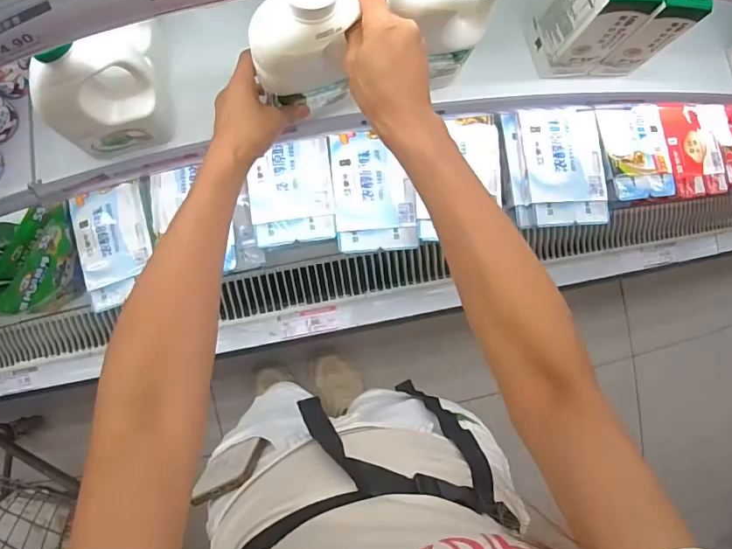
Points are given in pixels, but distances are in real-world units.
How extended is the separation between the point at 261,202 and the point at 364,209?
6.23 inches

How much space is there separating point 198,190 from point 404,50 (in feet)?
0.64

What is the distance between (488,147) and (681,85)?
31.1cm

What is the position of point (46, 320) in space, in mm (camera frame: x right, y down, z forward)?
(-594, 74, 870)

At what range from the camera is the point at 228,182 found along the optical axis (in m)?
0.42

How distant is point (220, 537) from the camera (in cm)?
42.6

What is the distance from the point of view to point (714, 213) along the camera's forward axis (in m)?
1.07

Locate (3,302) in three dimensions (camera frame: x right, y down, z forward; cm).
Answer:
(-56.5, 3.1, 70.2)

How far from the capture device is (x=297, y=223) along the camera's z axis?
31.88 inches

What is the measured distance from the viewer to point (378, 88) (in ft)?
1.27

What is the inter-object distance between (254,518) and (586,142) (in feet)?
2.17

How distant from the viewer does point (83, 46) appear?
1.238ft

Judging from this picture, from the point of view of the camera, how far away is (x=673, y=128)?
0.77 metres

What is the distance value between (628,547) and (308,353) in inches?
45.05

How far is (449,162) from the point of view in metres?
0.39

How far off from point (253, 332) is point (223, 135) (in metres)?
0.52

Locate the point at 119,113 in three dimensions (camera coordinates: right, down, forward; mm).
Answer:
(-240, -161, 472)

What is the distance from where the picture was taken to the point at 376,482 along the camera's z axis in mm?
389
